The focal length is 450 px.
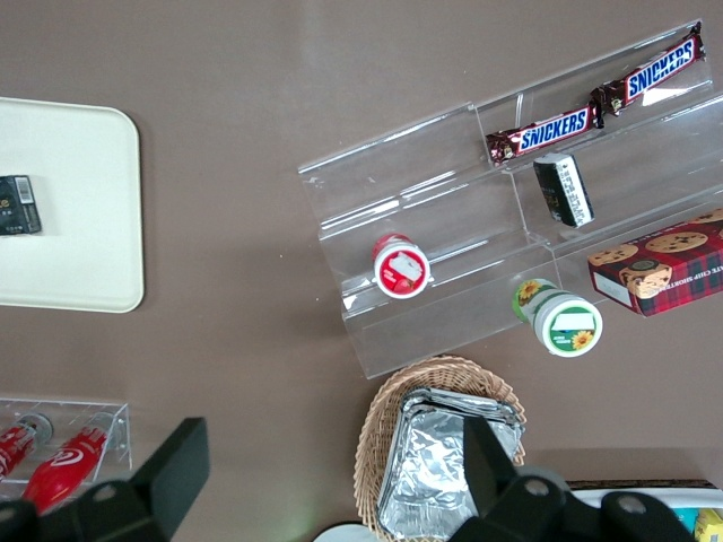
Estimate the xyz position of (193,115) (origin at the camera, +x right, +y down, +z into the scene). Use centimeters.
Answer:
(-21.3, -18.5, 54.8)

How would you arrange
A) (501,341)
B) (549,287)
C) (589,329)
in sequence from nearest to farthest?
1. (589,329)
2. (549,287)
3. (501,341)

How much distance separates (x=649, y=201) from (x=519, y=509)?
0.60m

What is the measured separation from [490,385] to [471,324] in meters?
0.16

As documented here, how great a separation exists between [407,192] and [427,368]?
23.7 cm

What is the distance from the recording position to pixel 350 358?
630 mm

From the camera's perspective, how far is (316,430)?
654mm

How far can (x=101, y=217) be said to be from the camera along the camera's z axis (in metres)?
0.58

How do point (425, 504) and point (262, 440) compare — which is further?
point (262, 440)

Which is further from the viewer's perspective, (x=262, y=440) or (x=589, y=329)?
(x=262, y=440)

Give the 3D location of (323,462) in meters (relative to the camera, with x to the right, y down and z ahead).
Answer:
(-0.067, 0.290, 0.667)

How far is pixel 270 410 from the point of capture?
64.5cm

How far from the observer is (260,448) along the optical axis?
65.8 cm

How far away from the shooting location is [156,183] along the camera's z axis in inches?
22.34

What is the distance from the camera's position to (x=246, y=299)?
0.61 m

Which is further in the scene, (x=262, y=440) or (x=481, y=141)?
(x=262, y=440)

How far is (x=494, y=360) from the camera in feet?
2.08

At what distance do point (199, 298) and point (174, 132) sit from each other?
0.704 ft

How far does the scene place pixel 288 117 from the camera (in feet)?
1.80

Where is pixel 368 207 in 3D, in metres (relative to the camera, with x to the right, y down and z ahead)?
(0.000, -0.077, 0.572)

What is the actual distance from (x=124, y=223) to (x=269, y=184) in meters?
0.19

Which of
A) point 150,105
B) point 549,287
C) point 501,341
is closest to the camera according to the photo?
point 549,287

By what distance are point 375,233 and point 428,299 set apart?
112mm
